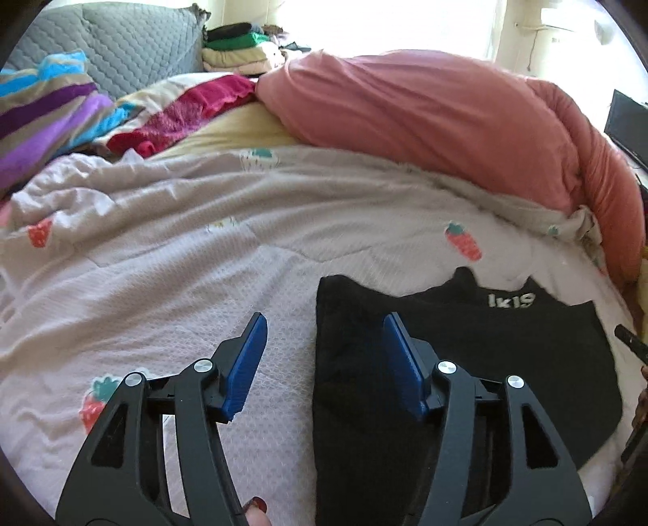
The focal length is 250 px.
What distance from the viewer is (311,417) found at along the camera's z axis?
14.0 cm

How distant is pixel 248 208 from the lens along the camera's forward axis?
0.264 meters

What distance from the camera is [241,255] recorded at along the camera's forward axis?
9.05 inches

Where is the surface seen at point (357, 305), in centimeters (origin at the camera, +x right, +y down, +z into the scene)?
(2.4, 3.3, 17.1)

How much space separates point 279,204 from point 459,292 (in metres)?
0.214

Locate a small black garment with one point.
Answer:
(465,364)

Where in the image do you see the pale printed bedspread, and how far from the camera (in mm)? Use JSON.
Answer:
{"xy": [161, 263], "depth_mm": 193}

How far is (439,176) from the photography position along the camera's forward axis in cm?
38.8

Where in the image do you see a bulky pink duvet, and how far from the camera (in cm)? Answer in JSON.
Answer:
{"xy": [445, 121], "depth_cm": 32.1}

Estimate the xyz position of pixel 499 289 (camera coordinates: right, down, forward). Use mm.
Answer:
(218, 38, 252)

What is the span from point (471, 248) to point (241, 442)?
33.8 cm

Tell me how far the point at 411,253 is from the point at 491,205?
0.771ft

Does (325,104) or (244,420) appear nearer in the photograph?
(244,420)

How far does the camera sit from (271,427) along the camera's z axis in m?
0.130

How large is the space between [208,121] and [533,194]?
0.749 m

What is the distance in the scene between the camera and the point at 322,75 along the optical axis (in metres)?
0.373

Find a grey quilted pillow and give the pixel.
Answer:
(133, 44)

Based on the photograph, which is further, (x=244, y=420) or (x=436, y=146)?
(x=436, y=146)

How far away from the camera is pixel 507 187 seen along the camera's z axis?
0.353 metres

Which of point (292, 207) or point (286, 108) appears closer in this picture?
point (292, 207)

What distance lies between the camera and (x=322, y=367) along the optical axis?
0.152 meters
